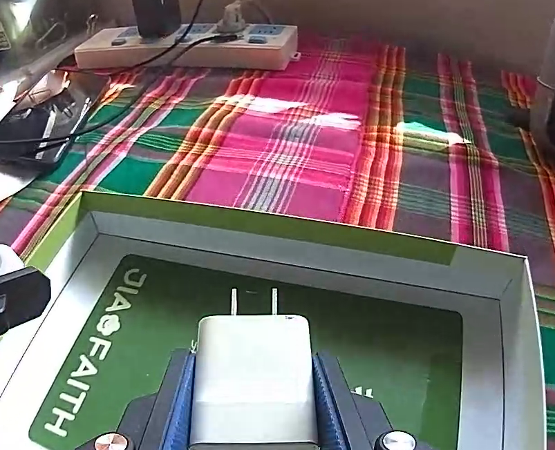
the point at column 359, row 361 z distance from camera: 18.2 centimetres
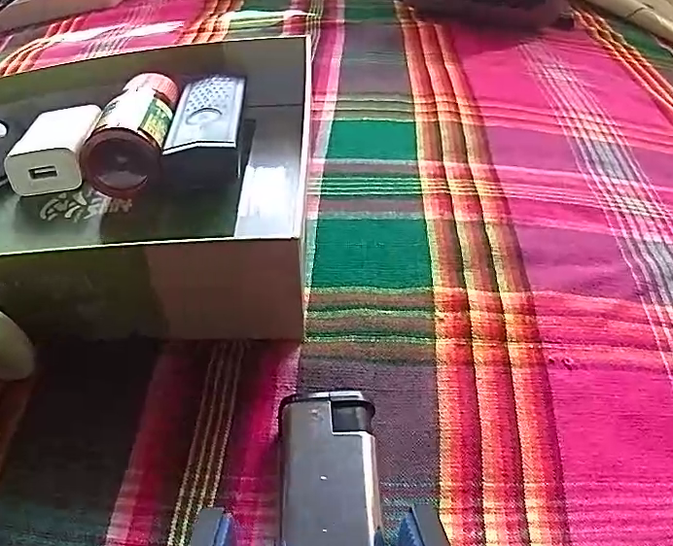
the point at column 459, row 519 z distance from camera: 12.2 centimetres
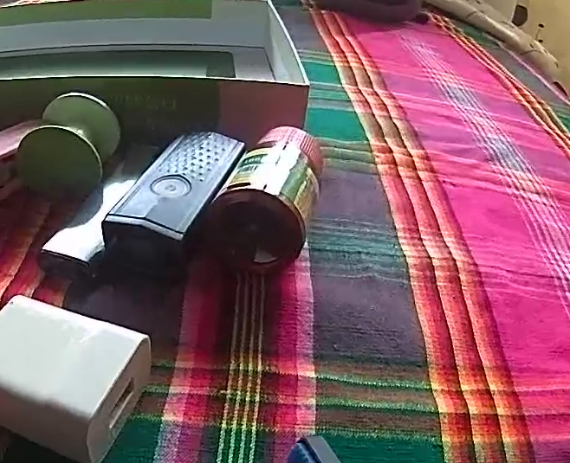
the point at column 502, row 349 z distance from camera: 16.4 centimetres
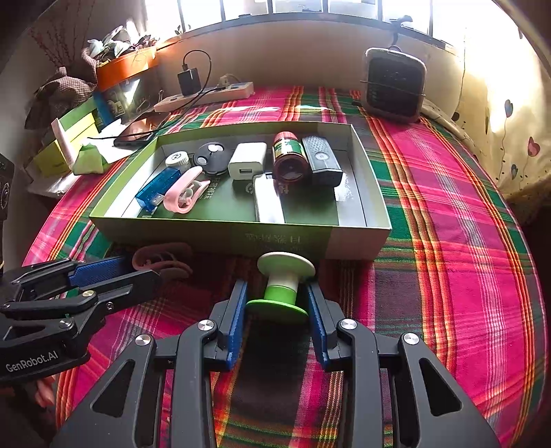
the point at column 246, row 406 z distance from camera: 8.5 centimetres
